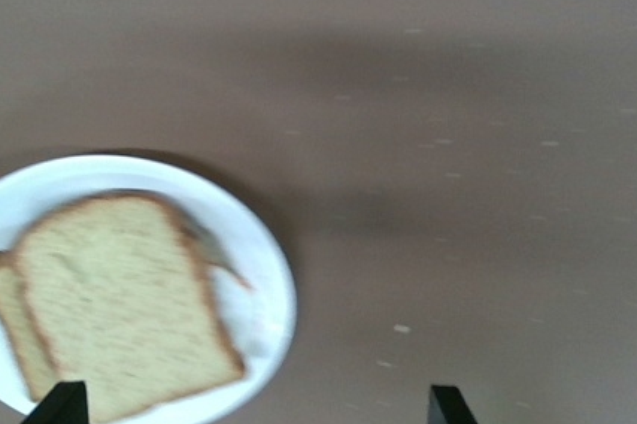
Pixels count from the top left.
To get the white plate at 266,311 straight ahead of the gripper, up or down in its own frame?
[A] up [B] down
B
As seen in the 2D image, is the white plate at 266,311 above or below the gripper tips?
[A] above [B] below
A
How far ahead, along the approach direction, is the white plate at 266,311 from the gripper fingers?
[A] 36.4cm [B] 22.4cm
B
